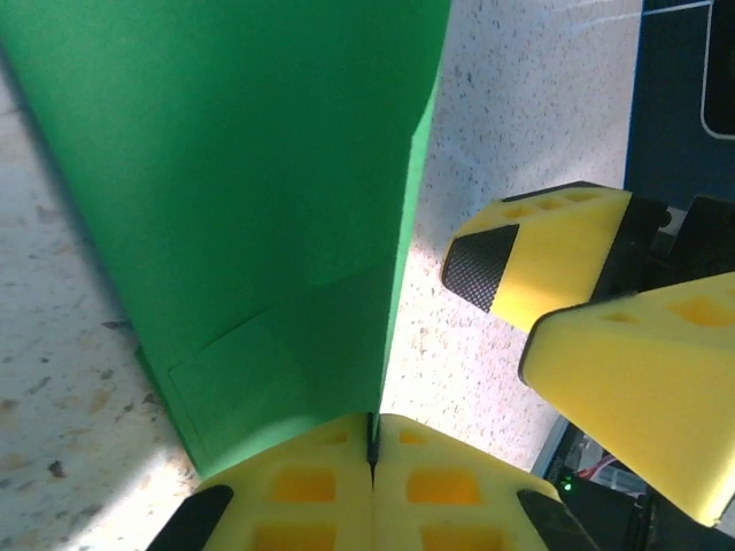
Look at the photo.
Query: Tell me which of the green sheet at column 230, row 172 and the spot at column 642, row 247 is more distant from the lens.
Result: spot at column 642, row 247
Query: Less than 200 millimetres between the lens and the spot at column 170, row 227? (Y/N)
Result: Y
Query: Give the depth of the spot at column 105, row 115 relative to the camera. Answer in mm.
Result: 70
